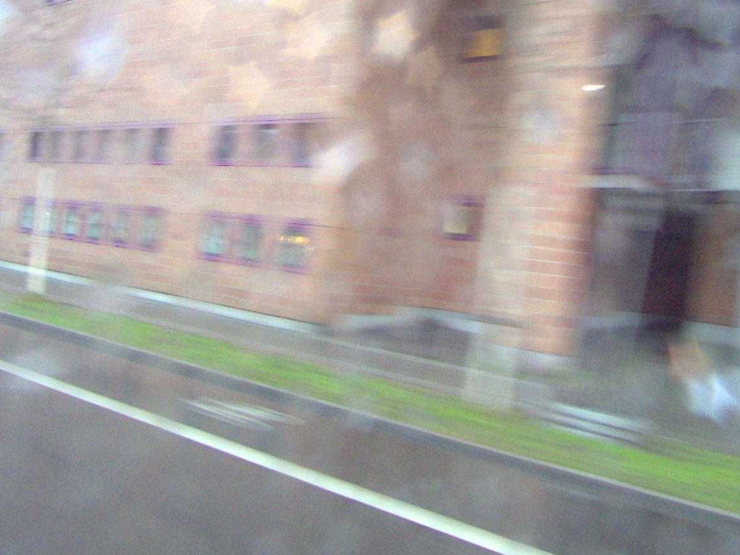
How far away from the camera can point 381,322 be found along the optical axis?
13620 mm

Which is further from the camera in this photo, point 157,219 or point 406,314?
point 157,219

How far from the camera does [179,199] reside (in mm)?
15024

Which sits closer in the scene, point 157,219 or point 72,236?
point 157,219

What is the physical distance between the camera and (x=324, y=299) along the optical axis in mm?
12155

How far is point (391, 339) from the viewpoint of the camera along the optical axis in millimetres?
12453

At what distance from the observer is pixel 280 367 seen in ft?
29.1

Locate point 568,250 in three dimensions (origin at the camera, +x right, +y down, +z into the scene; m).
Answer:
(3.17, -0.41, 9.81)

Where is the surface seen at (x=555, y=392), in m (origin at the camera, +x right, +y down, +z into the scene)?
(2.64, 1.57, 8.76)

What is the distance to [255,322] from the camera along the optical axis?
13.2m

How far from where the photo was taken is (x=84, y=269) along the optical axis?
17319mm

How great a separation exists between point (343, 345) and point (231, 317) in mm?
3251

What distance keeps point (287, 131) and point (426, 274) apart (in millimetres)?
4463

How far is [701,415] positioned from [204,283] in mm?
10290

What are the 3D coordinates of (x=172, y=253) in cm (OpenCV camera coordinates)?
(-452, -52, 1506)

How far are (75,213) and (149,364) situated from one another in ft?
35.7

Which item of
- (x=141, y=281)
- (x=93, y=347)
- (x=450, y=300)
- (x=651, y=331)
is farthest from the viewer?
(x=651, y=331)

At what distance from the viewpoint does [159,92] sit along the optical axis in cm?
1577

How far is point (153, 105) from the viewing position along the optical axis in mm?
15827

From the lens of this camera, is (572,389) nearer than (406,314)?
Yes

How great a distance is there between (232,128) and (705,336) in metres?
12.6

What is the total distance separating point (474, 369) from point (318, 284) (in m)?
3.67

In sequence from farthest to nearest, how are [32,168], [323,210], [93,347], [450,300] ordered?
1. [32,168]
2. [450,300]
3. [323,210]
4. [93,347]
